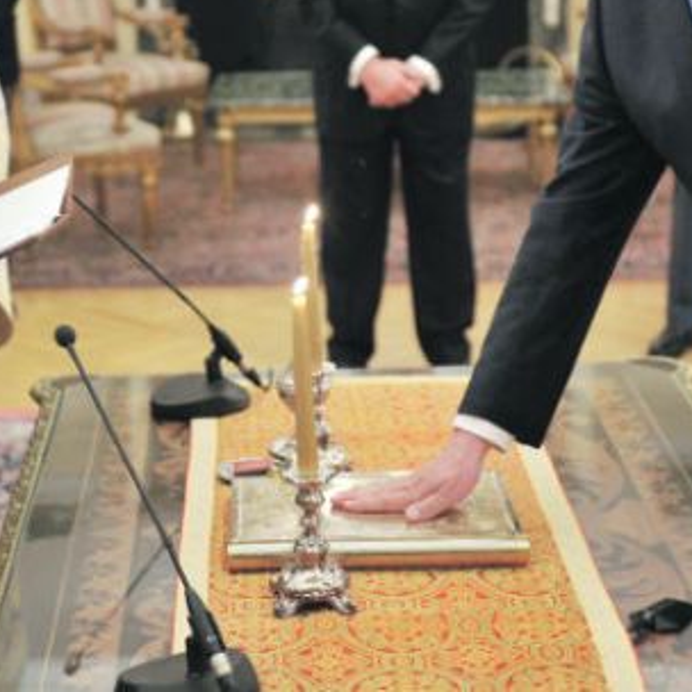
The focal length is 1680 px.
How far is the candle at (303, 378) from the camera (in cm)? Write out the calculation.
Edge pixels: (303, 277), (307, 480)
Actual size: about 22.6 cm
Apparent size = sqrt((307 - 303)^2 + (480 - 277)^2) = 203 px
Depth = focal length * actual size / apparent size = 1680 * 22.6 / 203 = 187.0 cm
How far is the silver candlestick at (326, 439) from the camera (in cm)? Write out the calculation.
Edge pixels: (324, 362), (325, 479)
Actual size: about 17.4 cm
Apparent size = sqrt((325 - 324)^2 + (479 - 362)^2) = 117 px
Depth = focal length * actual size / apparent size = 1680 * 17.4 / 117 = 249.8 cm
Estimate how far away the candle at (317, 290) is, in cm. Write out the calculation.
Edge pixels: (311, 202), (319, 353)
Actual size: about 18.9 cm
Apparent size = sqrt((319 - 311)^2 + (353 - 202)^2) = 151 px
Depth = focal length * actual size / apparent size = 1680 * 18.9 / 151 = 210.3 cm
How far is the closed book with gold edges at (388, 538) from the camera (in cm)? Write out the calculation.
Edge pixels: (227, 525), (518, 519)
Actual size: about 38.1 cm
Apparent size = sqrt((518 - 227)^2 + (525 - 519)^2) = 291 px
Depth = focal length * actual size / apparent size = 1680 * 38.1 / 291 = 220.0 cm
